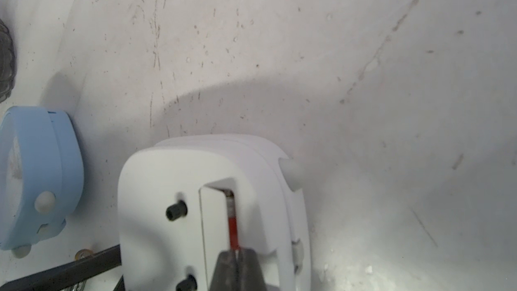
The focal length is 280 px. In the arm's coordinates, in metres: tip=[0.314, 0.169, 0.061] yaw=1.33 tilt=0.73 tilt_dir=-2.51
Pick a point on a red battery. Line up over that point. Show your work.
Red battery: pixel (232, 225)
Going straight down, the gripper lands at: (291, 218)
Offset right in the picture ≈ -0.006 m
Offset up in the picture ≈ 0.010 m (measured in the arm's xy plane; from this camera angle, the point appears below the landing spot)
Picture right, in the arm's axes = (cos(yaw), sin(yaw)) = (cos(1.33), sin(1.33)) = (0.238, 0.971)
Picture up, in the arm's axes = (-sin(yaw), cos(yaw)) = (-0.971, 0.238)
Move = offset right × picture right + offset up × picture up = -0.006 × (0.238, 0.971) + 0.010 × (-0.971, 0.238) = (-0.011, -0.003) m
New position = tip + move = (0.314, 0.169) + (-0.011, -0.003) = (0.303, 0.166) m
Distance to move = √((-0.011)² + (-0.003)²) = 0.011 m
Lined up before moving (within 0.02 m)? 0.011 < 0.02, so yes
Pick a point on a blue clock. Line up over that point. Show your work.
Blue clock: pixel (32, 182)
Going straight down, the gripper lands at: (291, 218)
Offset right in the picture ≈ -0.168 m
Offset up in the picture ≈ 0.000 m
Picture right, in the arm's axes = (cos(yaw), sin(yaw)) = (cos(1.33), sin(1.33)) = (0.238, 0.971)
Picture up, in the arm's axes = (-sin(yaw), cos(yaw)) = (-0.971, 0.238)
Move = offset right × picture right + offset up × picture up = -0.168 × (0.238, 0.971) + 0.000 × (-0.971, 0.238) = (-0.040, -0.163) m
New position = tip + move = (0.314, 0.169) + (-0.040, -0.163) = (0.274, 0.006) m
Distance to move = √((-0.040)² + (-0.163)²) = 0.168 m
Lined up before moving (within 0.02 m)? 0.168 ≥ 0.02, so no
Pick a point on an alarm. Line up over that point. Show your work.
Alarm: pixel (160, 192)
Going straight down, the gripper lands at: (291, 218)
Offset right in the picture ≈ -0.044 m
Offset up in the picture ≈ 0.015 m
Picture right, in the arm's axes = (cos(yaw), sin(yaw)) = (cos(1.33), sin(1.33)) = (0.238, 0.971)
Picture up, in the arm's axes = (-sin(yaw), cos(yaw)) = (-0.971, 0.238)
Move = offset right × picture right + offset up × picture up = -0.044 × (0.238, 0.971) + 0.015 × (-0.971, 0.238) = (-0.025, -0.039) m
New position = tip + move = (0.314, 0.169) + (-0.025, -0.039) = (0.289, 0.130) m
Distance to move = √((-0.025)² + (-0.039)²) = 0.046 m
Lined up before moving (within 0.02 m)? 0.046 ≥ 0.02, so no
